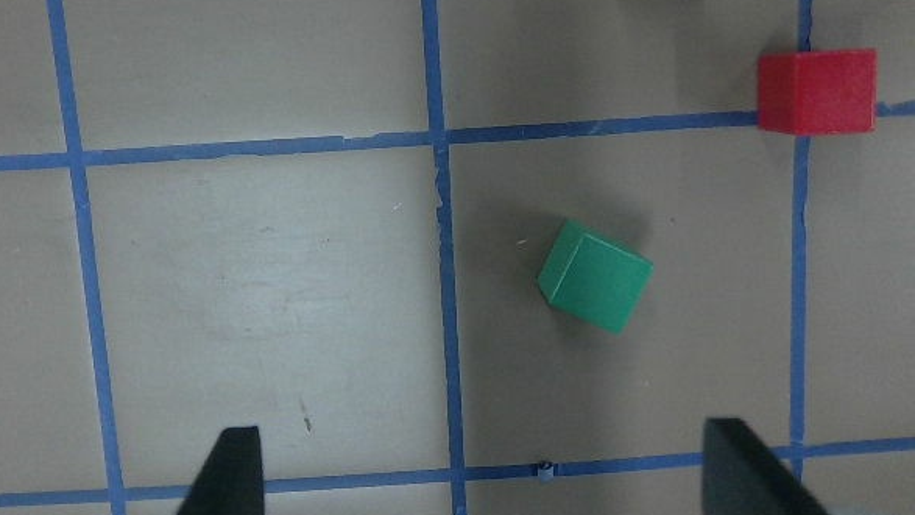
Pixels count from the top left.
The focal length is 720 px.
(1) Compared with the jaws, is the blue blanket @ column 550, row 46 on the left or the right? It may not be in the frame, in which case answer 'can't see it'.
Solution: can't see it
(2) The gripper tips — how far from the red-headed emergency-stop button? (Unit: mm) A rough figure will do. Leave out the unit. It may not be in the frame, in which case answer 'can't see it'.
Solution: can't see it
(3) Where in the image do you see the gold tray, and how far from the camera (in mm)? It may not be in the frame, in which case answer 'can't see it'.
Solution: can't see it
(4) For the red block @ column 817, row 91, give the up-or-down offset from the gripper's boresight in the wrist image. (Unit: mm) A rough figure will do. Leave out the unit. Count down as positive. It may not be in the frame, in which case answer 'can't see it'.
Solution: -81
